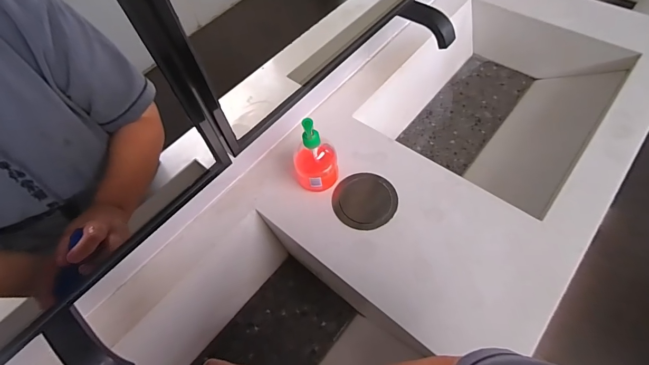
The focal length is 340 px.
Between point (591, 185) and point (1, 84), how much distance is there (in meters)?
0.94

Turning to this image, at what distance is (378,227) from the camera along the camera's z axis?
0.64 metres

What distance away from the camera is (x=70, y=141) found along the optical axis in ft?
1.70

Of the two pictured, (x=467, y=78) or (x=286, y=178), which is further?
(x=467, y=78)

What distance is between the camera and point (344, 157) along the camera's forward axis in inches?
28.64

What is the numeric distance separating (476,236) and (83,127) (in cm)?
67.9

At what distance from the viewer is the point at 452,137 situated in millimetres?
933

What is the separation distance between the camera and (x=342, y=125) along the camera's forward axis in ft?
2.55

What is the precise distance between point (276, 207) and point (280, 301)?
8.64 inches

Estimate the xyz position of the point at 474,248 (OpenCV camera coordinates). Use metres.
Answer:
(0.268, 0.118, 0.617)

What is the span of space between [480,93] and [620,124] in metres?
0.37

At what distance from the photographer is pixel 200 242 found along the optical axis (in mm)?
667

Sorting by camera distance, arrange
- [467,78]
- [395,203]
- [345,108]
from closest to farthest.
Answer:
[395,203]
[345,108]
[467,78]

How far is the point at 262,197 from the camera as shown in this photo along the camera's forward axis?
68.6 cm

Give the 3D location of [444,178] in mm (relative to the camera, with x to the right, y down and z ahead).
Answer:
(235, -8, 674)

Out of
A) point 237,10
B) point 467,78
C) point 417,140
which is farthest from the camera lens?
point 237,10

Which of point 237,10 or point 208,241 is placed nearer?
point 208,241

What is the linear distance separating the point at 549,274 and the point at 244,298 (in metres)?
0.58

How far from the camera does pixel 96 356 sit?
0.43 meters

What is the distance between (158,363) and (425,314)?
0.50 metres

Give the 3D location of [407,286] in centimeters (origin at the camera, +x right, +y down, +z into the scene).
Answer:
(14.2, 17.7, 58.6)

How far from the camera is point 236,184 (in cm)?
69.9

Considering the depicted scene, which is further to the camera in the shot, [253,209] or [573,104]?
[573,104]
